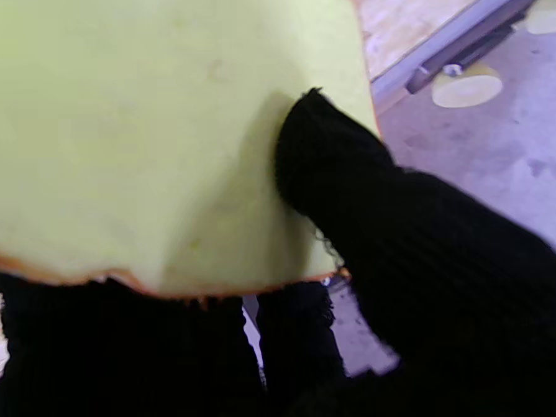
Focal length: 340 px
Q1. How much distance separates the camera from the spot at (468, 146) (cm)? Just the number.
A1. 28.0

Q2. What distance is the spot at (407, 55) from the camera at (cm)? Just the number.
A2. 27.4

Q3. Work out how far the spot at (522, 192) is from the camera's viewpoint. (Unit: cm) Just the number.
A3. 26.7

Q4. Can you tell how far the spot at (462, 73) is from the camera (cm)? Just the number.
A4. 27.6

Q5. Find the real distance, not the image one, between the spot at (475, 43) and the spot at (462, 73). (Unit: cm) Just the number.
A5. 2.2

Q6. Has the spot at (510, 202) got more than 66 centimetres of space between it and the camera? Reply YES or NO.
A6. NO

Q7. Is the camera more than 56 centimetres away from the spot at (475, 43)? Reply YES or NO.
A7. NO

